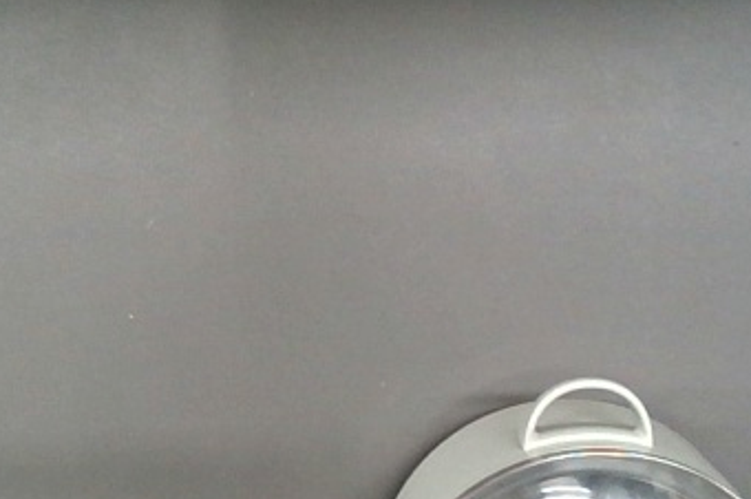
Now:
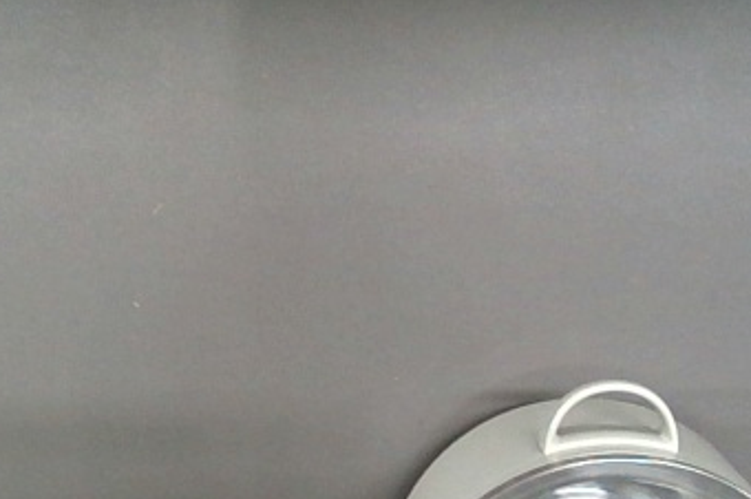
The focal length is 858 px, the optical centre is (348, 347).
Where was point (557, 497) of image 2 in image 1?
[542, 496]
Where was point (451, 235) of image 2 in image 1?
[434, 244]
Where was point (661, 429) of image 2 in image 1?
[636, 425]
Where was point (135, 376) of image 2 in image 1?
[130, 386]
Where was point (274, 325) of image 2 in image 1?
[265, 334]
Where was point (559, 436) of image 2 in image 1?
[538, 432]
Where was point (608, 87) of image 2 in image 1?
[581, 99]
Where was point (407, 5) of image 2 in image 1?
[387, 25]
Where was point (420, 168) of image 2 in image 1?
[403, 181]
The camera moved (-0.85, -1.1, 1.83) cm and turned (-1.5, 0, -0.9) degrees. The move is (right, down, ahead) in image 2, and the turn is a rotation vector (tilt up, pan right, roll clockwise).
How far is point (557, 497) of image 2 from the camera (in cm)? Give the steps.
Same point in image 1: (542, 496)
Lens distortion: small
With the camera's turn undone = (542, 496) rotated by (1.5, 0, 0.9) degrees = (539, 476)
Shift in y = 476 - 497 = -21 px
Pixels from centre = 476 - 347 = 129 px
Depth = (focal length * move down - pixels from centre * move ahead) / shift = (858 * (-1.1) - 129 * 1.83) / (-21) = (-943.8 - 236.07) / (-21) = -1179.87 / (-21) = 56.2 cm
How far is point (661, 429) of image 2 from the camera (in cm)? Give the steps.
Same point in image 1: (636, 425)
Lens distortion: small
With the camera's turn undone = (636, 425) rotated by (1.5, 0, 0.9) degrees = (634, 407)
Shift in x = 634 - 661 = -27 px
Pixels from centre = 634 - 348 = 286 px
Depth = (focal length * move right - pixels from centre * move ahead) / shift = (858 * (-0.85) - 286 * 1.83) / (-27) = (-729.3 - 523.38) / (-27) = -1252.68 / (-27) = 46.4 cm
